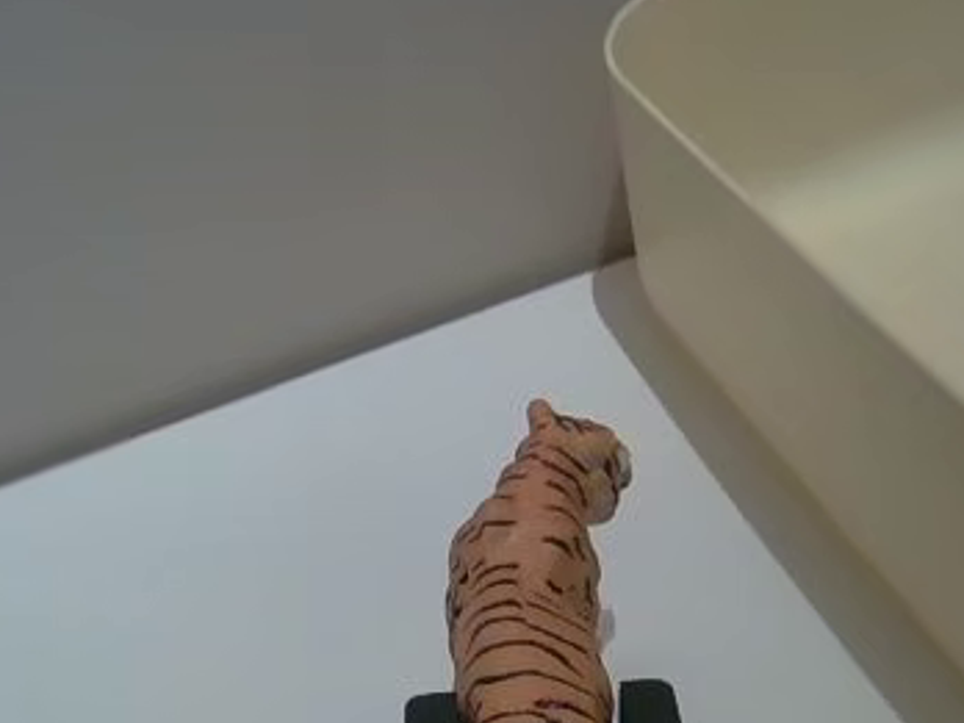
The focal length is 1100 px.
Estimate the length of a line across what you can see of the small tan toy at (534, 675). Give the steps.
Physical span: about 2.3 cm
Opposite edges: (458, 675), (608, 675)
Span in pixels = 608 - 458 = 150 px
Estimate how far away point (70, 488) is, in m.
0.294
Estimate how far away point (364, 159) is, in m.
0.292
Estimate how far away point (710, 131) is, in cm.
31.1
